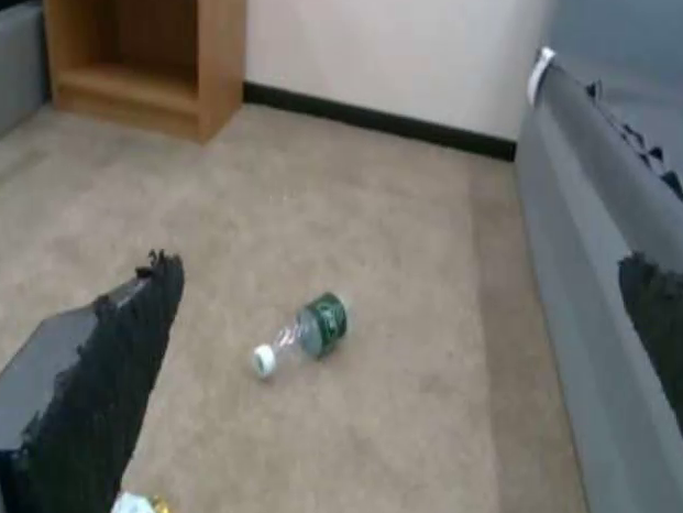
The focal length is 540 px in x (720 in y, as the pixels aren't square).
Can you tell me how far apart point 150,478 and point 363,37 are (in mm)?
1164

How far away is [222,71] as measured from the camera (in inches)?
56.86

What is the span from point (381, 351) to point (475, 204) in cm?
57.5

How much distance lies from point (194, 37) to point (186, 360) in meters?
1.009

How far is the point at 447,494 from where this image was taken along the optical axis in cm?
65.8

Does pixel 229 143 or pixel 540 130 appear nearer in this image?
pixel 540 130

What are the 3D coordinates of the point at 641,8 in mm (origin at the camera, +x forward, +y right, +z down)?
(1238, 703, -435)

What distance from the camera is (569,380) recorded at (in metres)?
0.777

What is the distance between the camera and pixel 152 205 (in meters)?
1.105

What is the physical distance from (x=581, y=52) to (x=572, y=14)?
70mm

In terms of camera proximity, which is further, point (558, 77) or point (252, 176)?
point (252, 176)

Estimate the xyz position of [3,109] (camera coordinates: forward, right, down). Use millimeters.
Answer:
(1237, -757, -247)

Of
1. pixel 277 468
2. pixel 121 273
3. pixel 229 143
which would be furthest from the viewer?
pixel 229 143

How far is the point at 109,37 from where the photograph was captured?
1573 mm

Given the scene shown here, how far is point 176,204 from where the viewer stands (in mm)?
1119

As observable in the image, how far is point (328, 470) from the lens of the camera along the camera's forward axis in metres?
0.665

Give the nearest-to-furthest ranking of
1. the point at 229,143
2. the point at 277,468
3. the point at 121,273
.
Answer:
the point at 277,468, the point at 121,273, the point at 229,143

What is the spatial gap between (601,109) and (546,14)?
27.37 inches

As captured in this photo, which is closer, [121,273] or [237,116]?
[121,273]

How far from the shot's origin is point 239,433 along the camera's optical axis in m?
0.689

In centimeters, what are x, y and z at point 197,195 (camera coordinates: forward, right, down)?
(116.4, -30.7, -9.7)

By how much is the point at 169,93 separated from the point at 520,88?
952 mm

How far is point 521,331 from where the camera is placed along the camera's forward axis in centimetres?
94.2
